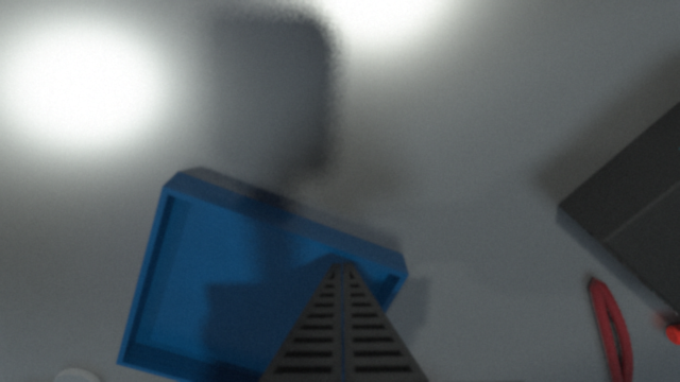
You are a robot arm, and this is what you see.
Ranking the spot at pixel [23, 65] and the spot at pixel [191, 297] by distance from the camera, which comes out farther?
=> Probably the spot at pixel [191, 297].
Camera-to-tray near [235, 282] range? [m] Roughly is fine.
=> Depth: 0.17 m.
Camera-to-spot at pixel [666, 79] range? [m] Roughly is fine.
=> About 0.13 m from the camera.
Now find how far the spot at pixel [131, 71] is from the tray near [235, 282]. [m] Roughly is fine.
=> 0.09 m
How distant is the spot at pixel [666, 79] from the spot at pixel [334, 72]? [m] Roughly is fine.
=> approx 0.12 m
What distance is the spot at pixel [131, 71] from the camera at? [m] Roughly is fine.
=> Around 0.13 m.
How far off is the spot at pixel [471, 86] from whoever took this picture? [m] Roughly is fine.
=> About 0.14 m from the camera.
